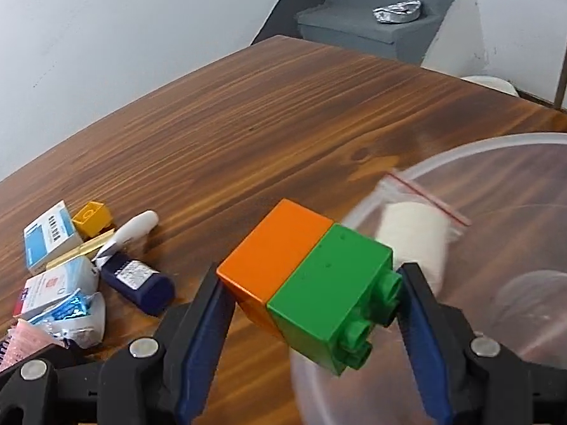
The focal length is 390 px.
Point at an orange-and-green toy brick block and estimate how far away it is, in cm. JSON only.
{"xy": [305, 276], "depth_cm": 9.7}
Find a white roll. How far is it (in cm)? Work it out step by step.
Pixel: (414, 228)
Edges: (376, 234), (446, 252)
Apparent size = √((446 - 376)² + (252 - 234)²) = 72 px
Actual size ≈ 3.5 cm
Distance from the camera = focal length × actual size / apparent size = 390 × 3.5 / 72 = 19.0 cm
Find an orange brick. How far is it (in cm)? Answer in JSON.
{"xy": [290, 231], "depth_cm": 10.8}
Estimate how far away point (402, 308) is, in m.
0.102
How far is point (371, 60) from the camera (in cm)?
51.8
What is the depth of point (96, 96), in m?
1.736
